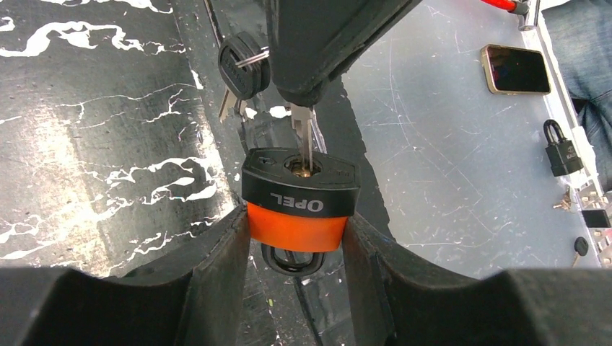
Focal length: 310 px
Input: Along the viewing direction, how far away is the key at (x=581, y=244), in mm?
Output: Around 489 millimeters.
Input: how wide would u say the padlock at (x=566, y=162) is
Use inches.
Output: Roughly 1.7 inches.
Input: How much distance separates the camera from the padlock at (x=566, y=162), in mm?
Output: About 475 millimeters from the camera.
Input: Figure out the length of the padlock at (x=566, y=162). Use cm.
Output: Estimated 8.9 centimeters.
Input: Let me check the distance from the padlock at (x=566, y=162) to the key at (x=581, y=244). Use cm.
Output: Straight line: 13.5 centimeters.
